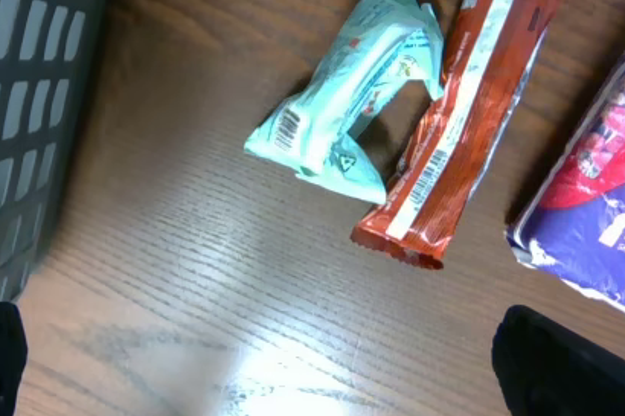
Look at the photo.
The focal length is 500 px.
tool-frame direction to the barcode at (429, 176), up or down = Down
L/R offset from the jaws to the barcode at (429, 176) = 92 millimetres to the right
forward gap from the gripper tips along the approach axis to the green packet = 167 millimetres
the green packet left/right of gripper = Right
